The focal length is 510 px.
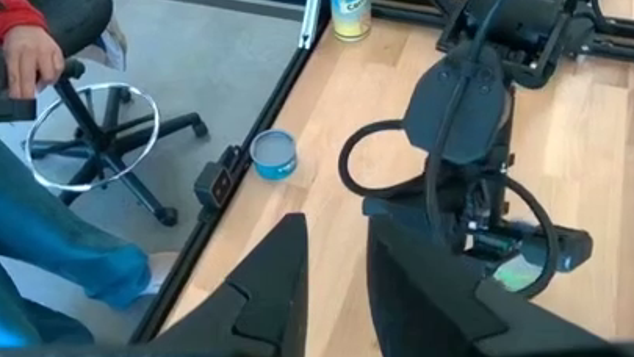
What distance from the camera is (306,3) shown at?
84.2 cm

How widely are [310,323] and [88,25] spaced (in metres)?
0.962

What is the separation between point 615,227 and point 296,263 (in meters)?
0.665

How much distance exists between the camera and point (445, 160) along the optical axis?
0.381 m

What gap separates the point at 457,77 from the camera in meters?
0.339

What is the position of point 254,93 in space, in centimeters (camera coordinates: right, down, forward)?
(-24.4, -33.0, 192.5)

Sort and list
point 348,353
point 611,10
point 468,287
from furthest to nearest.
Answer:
point 611,10, point 348,353, point 468,287

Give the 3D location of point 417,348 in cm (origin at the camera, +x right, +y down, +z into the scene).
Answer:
(1.5, 2.6, 7.9)

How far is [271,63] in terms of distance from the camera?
2015 mm

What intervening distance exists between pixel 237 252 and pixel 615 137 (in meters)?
0.535

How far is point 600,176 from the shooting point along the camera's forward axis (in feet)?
2.223

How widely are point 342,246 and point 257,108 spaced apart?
4.287ft

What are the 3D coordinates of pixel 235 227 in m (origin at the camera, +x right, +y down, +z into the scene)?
(-0.110, 0.065, 0.672)

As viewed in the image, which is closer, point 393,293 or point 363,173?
point 393,293

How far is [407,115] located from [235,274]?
29.1 cm

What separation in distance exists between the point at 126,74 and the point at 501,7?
1958mm

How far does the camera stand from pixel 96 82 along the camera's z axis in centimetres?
197.7

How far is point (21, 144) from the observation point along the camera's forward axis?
71.42 inches

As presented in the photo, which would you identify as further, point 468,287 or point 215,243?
point 215,243

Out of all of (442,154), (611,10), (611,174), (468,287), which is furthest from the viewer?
(611,10)

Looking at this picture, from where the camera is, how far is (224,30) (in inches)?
85.21

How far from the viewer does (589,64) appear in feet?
2.592

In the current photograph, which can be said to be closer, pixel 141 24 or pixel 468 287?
pixel 468 287
